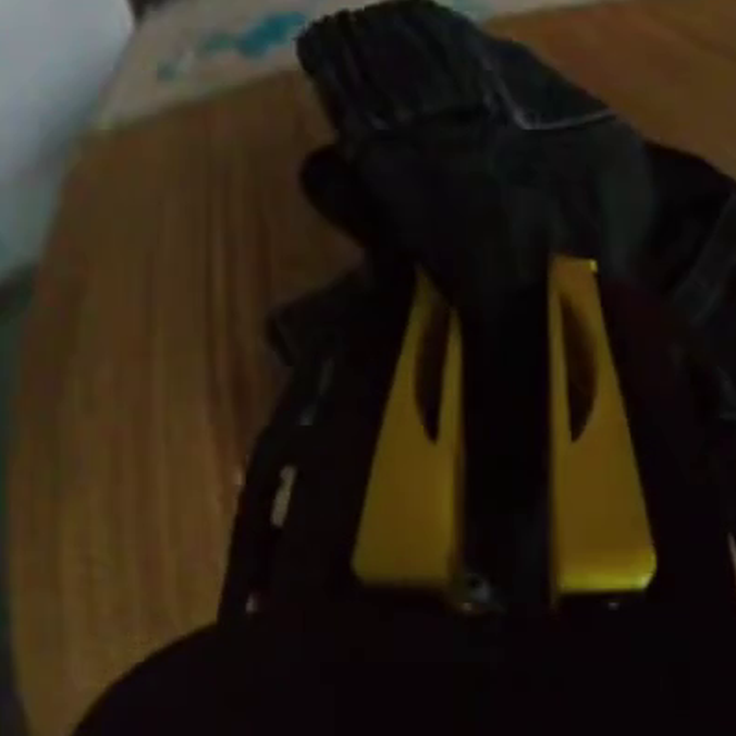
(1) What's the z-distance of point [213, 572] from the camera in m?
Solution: around 0.444 m
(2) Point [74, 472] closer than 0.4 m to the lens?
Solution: no
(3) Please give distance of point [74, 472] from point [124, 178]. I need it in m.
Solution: around 0.535 m
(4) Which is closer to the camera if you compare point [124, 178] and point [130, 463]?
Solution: point [130, 463]
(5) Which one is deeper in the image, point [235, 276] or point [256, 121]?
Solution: point [256, 121]
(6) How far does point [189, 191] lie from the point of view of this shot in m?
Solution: around 0.768 m
